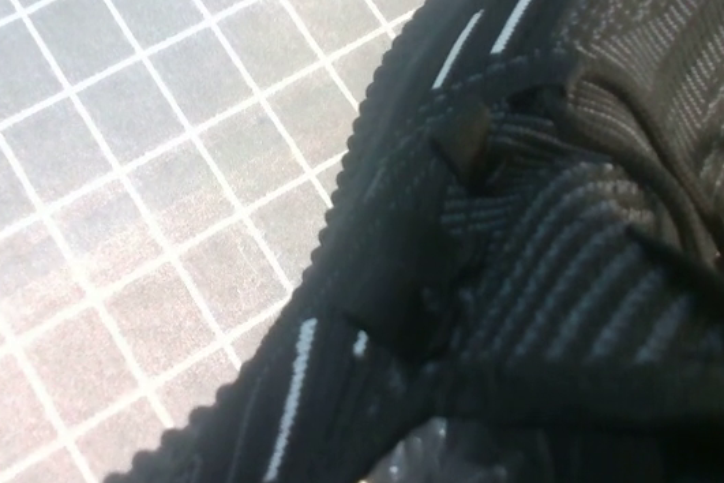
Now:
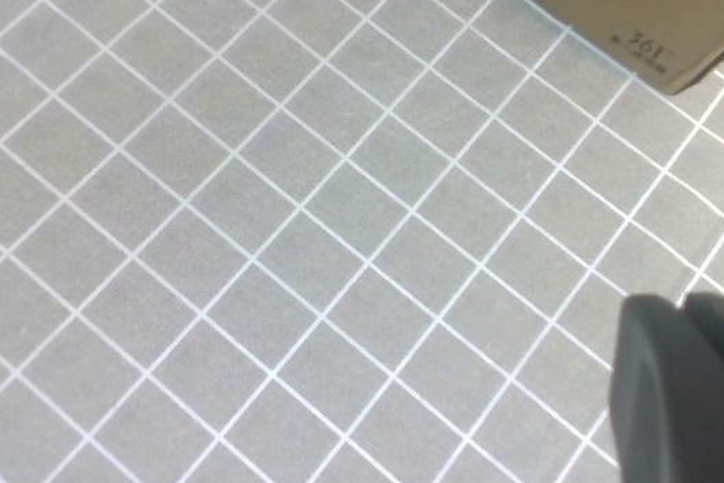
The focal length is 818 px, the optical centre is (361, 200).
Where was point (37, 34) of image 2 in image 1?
[173, 175]
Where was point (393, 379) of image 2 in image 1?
out of view
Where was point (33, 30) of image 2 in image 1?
[170, 169]
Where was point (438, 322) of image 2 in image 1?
out of view
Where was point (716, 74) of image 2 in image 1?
out of view
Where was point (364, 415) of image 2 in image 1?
out of view
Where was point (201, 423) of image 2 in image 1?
out of view
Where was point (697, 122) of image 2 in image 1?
out of view
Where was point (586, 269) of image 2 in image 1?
out of view
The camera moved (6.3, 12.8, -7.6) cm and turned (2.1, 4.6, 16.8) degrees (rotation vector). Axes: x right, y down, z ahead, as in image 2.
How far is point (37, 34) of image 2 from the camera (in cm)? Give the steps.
In image 1: (173, 175)
Lens distortion: small
Corrected for the turn = (173, 175) rotated by (-2.1, -4.6, -16.8) degrees = (108, 271)
Shift in y = 271 − 34 = 237 px
Pixels from centre = 271 − 200 = 71 px
Depth = (focal length × move down − pixels from centre × move ahead) / shift = (818 × 12.8 − 71 × (-7.6)) / 237 = (10470.4 − (-539.6)) / 237 = 11010 / 237 = 46.5 cm
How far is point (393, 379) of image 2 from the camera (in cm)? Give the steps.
In image 1: out of view, so can't triangulate
Depth ≈ 42.4 cm
